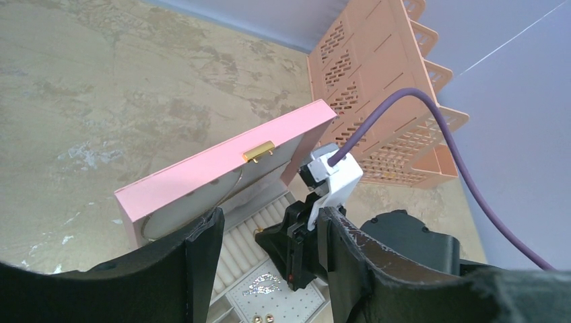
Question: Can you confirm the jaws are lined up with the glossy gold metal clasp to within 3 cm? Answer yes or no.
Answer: no

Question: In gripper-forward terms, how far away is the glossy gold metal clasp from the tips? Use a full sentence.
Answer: Ignoring sideways offset, the glossy gold metal clasp is ahead of the fingertips along the approach axis by 9.2 cm.

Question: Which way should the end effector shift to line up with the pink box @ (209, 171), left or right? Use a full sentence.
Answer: The lateral correction needed for the pink box is to the left.

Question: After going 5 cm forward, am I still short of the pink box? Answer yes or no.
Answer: yes

